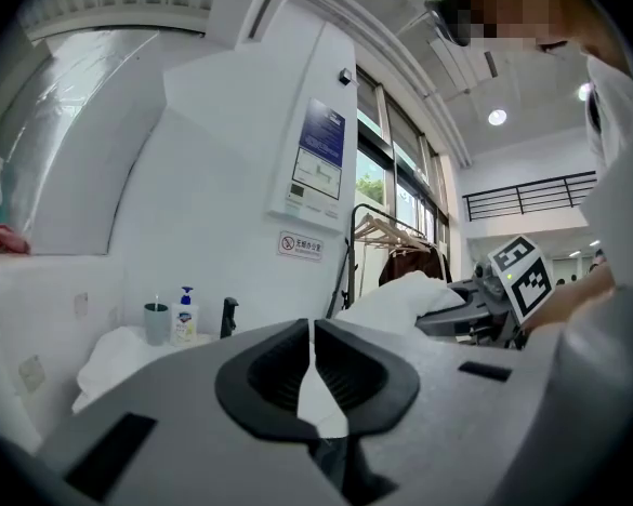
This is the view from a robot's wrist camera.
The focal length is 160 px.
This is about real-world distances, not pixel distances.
Calculate the distance from the spot at pixel (432, 274) to the spot at pixel (432, 174). Answer: around 3.768 m
Calculate the distance from the spot at pixel (170, 228) to the spot at pixel (387, 205). Answer: around 2.066 m
Calculate the distance from the spot at pixel (298, 336) to the spot at pixel (215, 202). Answer: around 0.680 m
